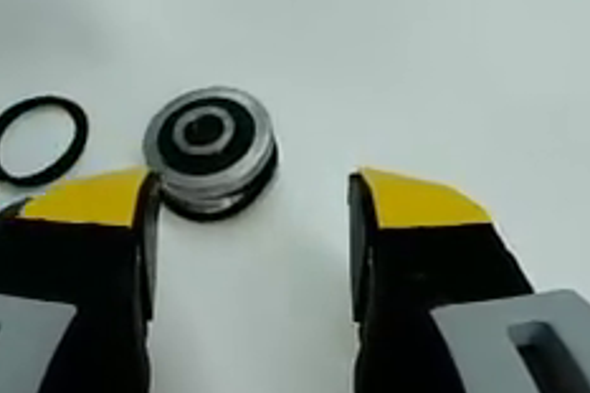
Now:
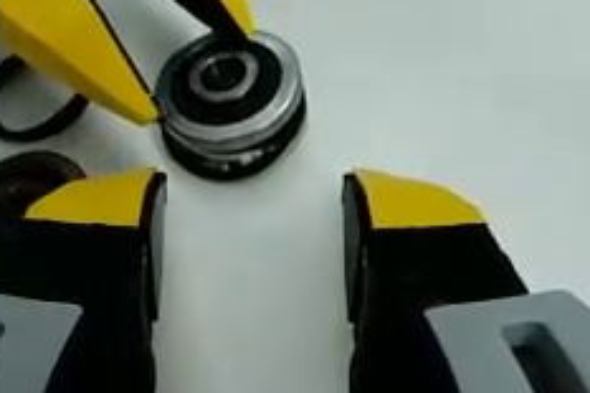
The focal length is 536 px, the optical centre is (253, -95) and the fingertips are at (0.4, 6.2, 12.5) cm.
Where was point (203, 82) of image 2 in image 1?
[186, 137]
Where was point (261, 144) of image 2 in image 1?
[239, 190]
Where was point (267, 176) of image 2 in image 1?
[244, 217]
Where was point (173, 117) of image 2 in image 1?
[159, 166]
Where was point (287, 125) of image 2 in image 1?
[262, 173]
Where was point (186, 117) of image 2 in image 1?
[170, 167]
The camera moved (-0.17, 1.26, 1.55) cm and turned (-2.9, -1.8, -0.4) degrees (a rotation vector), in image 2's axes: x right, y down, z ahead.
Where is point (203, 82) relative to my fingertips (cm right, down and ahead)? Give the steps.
Same point in image 1: (186, 137)
Lens distortion: too large to triangulate
Depth by eye: about 14.2 cm
Right of the camera: about -1.4 cm
Down from the camera: about 4.9 cm
Offset = (right, down, depth) - fingertips = (-1.4, 4.9, 14.2) - (0.4, 6.2, 12.5) = (-1.8, -1.3, 1.7) cm
Is that point where the fingertips would close? no
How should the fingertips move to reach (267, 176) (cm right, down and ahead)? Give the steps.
Same point in image 1: (244, 217)
Lens distortion: too large to triangulate
Depth by eye: about 13.3 cm
Right of the camera: about 0.4 cm
Down from the camera: about 7.4 cm
Offset = (right, down, depth) - fingertips = (0.4, 7.4, 13.3) - (0.4, 6.2, 12.5) = (0.0, 1.2, 0.8) cm
Is that point where the fingertips would close? maybe
